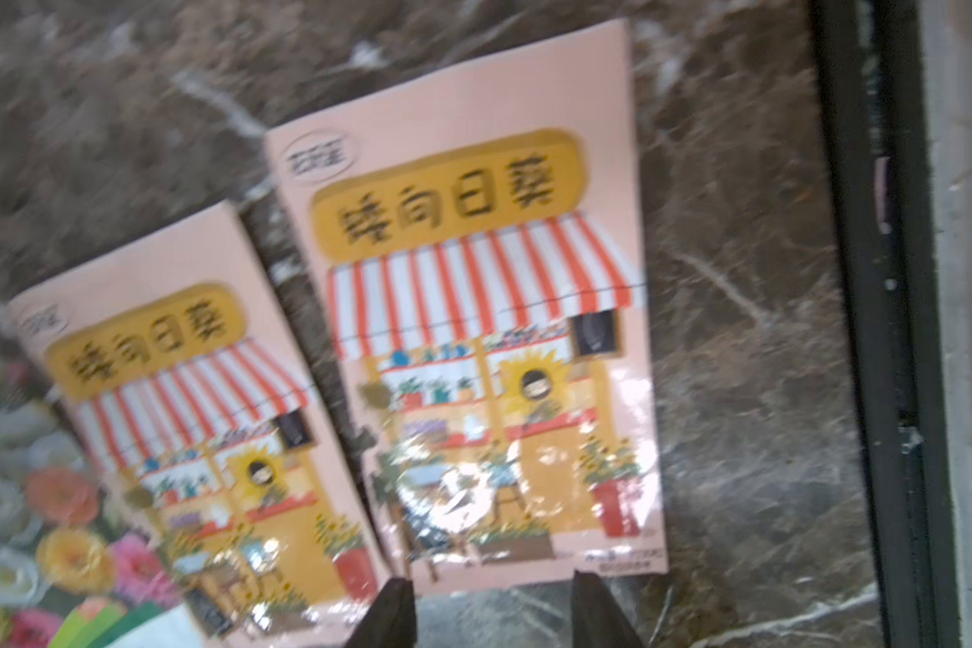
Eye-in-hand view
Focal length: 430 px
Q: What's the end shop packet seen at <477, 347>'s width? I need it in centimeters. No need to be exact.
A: 11
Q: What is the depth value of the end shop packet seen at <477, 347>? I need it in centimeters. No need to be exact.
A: 15
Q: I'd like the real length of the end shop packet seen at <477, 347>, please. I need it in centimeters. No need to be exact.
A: 18
